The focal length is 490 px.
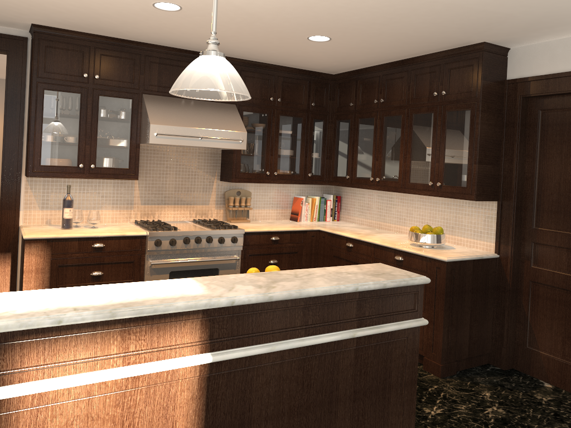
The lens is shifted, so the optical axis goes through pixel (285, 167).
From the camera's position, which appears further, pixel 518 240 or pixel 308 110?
pixel 308 110

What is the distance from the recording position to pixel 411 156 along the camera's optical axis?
4505 millimetres

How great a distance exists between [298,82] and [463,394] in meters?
3.33

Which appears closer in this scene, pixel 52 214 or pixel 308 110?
pixel 52 214

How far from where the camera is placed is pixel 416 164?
445cm

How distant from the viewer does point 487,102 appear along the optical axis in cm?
392

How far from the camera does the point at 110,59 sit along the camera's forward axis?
4.35m

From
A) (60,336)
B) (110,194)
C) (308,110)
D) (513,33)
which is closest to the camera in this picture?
(60,336)

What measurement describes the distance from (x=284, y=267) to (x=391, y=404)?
2914mm

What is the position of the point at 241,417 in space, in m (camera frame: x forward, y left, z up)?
(1.74, 0.15, -0.88)

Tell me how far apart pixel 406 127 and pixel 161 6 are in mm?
2420

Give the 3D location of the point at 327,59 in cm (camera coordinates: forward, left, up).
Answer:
(481, -41, 105)

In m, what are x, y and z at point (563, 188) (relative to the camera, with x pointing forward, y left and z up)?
(3.69, -2.08, -0.15)

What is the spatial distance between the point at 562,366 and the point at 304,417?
106 inches

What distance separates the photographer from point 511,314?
3935 mm

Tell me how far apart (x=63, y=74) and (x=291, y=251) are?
268cm

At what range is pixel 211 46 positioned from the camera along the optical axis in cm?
190

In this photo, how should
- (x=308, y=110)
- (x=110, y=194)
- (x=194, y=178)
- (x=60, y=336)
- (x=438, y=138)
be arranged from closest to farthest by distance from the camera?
(x=60, y=336) < (x=438, y=138) < (x=110, y=194) < (x=194, y=178) < (x=308, y=110)

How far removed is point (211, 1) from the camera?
3.21 meters

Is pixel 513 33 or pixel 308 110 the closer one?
pixel 513 33

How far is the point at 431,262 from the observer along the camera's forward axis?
384 centimetres

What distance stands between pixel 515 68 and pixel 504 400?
2504 millimetres

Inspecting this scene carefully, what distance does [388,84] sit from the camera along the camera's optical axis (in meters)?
4.82
